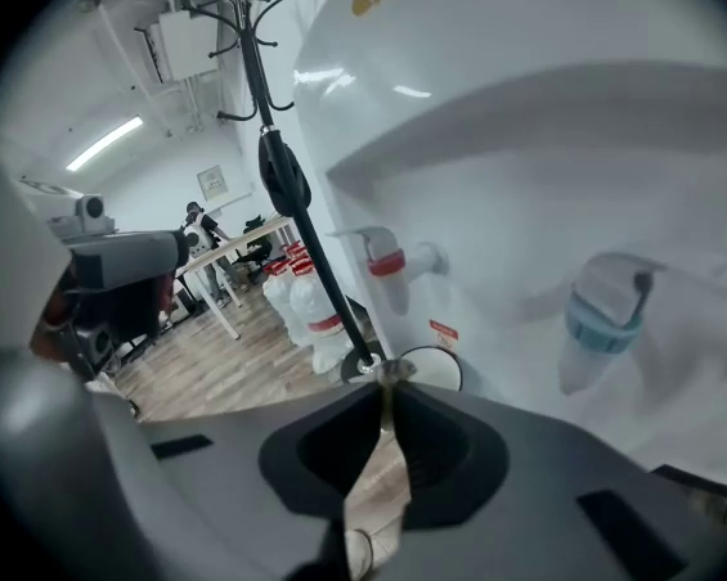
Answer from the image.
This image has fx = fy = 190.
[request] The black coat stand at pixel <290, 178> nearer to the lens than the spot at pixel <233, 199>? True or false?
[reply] true
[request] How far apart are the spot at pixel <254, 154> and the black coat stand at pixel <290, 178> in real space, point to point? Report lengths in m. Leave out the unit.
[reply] 2.524
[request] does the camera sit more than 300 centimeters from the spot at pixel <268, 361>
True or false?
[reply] false
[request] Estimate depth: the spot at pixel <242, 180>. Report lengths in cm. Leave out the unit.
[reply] 315.6
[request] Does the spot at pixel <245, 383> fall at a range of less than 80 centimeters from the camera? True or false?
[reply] false
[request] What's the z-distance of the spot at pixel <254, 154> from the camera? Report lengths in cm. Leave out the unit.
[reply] 213.2
